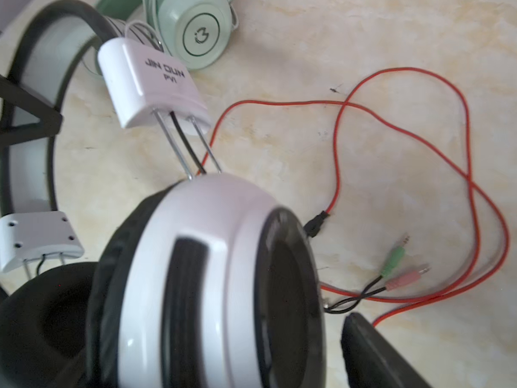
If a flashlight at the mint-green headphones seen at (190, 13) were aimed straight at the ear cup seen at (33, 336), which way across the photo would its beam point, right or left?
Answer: left
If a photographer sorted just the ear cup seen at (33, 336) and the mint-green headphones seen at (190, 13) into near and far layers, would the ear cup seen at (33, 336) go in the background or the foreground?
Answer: the foreground
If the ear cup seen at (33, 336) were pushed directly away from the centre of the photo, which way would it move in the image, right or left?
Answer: left
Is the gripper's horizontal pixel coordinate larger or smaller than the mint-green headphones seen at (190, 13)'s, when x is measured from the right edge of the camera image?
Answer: smaller
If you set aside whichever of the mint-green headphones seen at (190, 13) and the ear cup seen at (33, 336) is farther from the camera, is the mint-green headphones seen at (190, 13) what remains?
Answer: no
